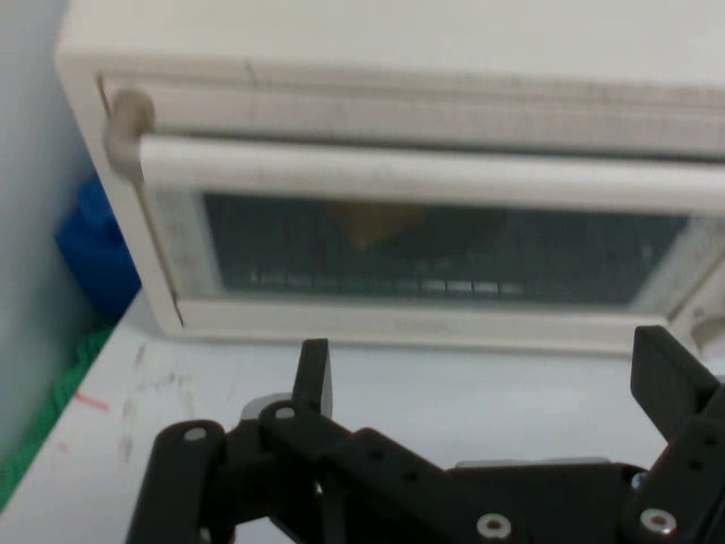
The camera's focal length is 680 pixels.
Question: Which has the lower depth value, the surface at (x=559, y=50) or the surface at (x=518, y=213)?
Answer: the surface at (x=559, y=50)

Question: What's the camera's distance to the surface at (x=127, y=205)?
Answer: approx. 439 mm

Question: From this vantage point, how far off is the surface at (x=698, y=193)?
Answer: approx. 371 mm

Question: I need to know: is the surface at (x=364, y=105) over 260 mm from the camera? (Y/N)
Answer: Y

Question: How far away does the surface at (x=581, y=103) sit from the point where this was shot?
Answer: approx. 367 mm

